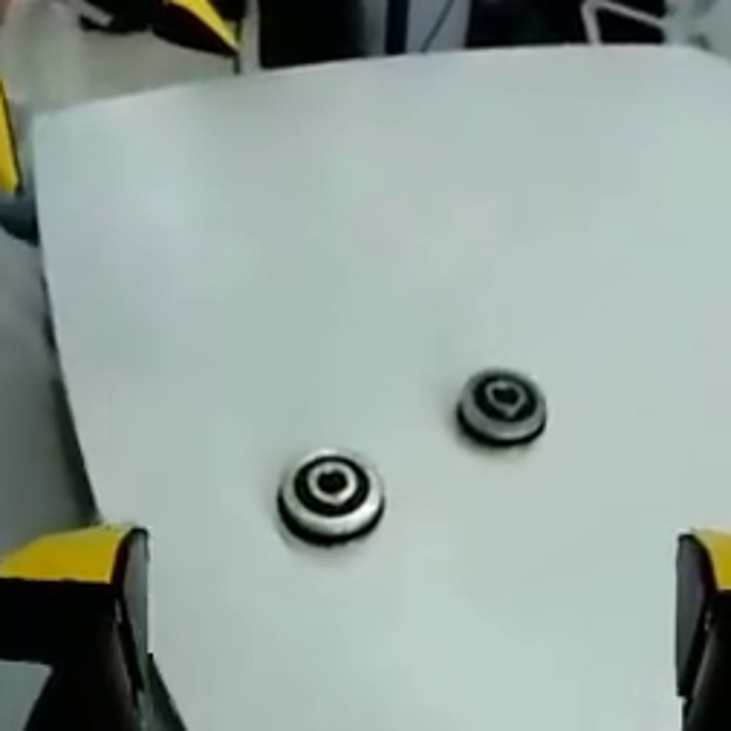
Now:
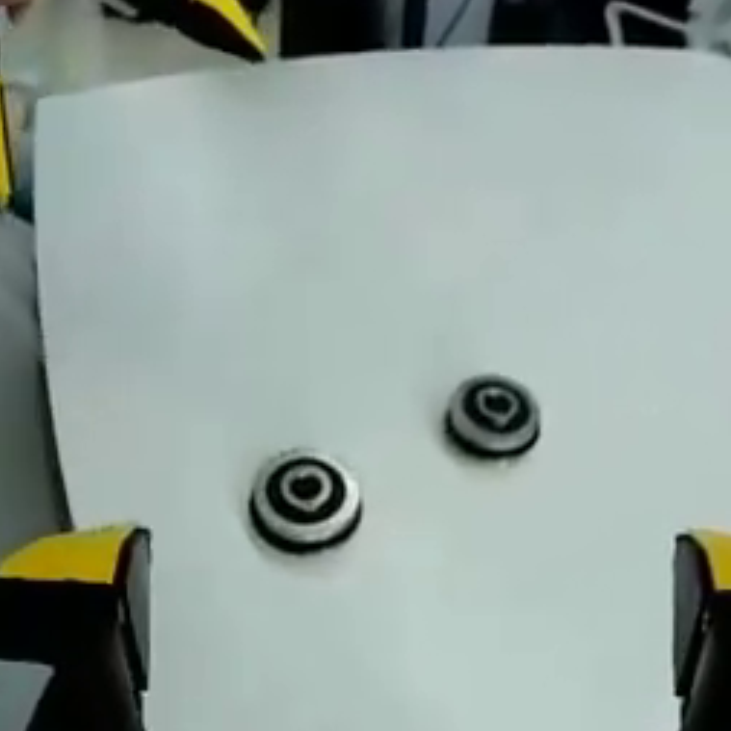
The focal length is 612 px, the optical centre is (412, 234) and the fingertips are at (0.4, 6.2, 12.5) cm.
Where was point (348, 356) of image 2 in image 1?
[358, 357]
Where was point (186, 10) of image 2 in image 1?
[160, 12]
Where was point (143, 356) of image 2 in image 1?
[149, 361]
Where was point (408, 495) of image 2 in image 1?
[424, 487]
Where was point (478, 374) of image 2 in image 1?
[486, 367]
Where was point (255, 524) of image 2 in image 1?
[283, 518]
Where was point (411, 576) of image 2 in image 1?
[428, 569]
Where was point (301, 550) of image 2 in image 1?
[328, 542]
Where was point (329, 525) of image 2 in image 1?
[354, 518]
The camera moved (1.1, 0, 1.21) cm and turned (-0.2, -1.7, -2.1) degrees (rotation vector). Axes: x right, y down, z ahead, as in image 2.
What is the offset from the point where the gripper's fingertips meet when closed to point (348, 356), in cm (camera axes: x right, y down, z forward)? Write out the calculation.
In image 1: (358, 357)
Lens distortion: small
Without the rotation = (358, 357) rotated by (0.2, 1.7, 2.1) degrees = (372, 353)
Disparity in x = 372 - 348 = 24 px
Pixels from centre = 372 - 412 = -40 px
Depth = (focal length * move right - pixels from centre * move ahead) / disparity = (612 * 1.1 - (-40) * 1.21) / 24 = (673.2 - (-48.4)) / 24 = 721.6 / 24 = 30.1 cm
Right of the camera = (x - centre x) * depth / focal length = (348 - 412) * 30.1 / 612 = -3.1 cm
Down from the camera = (y - centre y) * depth / focal length = (356 - 234) * 30.1 / 612 = 6.0 cm
Offset = (right, down, depth) - fingertips = (-3.1, 6.0, 30.1) - (0.4, 6.2, 12.5) = (-3.5, -0.2, 17.6) cm
Between the fingers? no
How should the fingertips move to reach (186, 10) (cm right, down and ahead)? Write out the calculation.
In image 1: (160, 12)
Lens distortion: too large to triangulate
Depth by eye ~ 24.7 cm
Right of the camera ~ -10.1 cm
Down from the camera ~ -10.0 cm
Offset = (right, down, depth) - fingertips = (-10.1, -10.0, 24.7) - (0.4, 6.2, 12.5) = (-10.5, -16.2, 12.2) cm
Between the fingers? no
